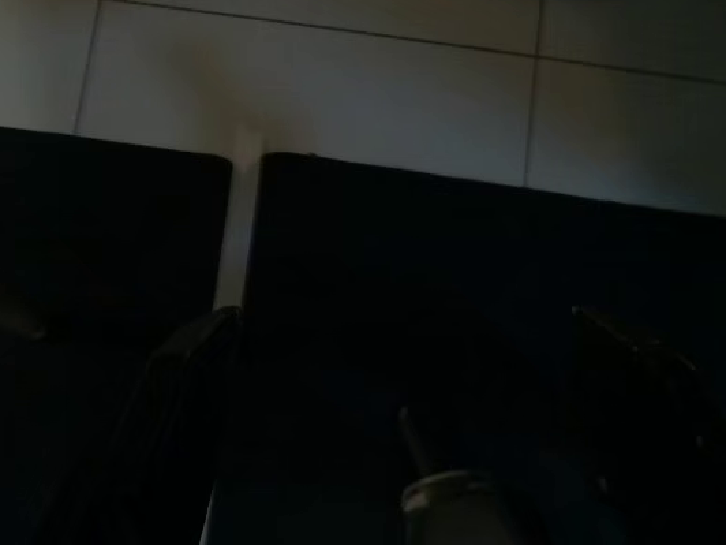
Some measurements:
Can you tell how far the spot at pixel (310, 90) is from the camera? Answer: Roughly 624 mm
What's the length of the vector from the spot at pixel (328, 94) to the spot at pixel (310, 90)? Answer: Roughly 21 mm
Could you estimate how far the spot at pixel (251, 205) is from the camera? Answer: Roughly 604 mm
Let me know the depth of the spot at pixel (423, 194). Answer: Roughly 620 mm
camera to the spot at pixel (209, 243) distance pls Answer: Roughly 595 mm
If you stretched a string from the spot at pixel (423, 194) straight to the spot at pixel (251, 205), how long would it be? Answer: Roughly 193 mm
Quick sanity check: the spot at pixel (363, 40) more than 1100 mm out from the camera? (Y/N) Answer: N
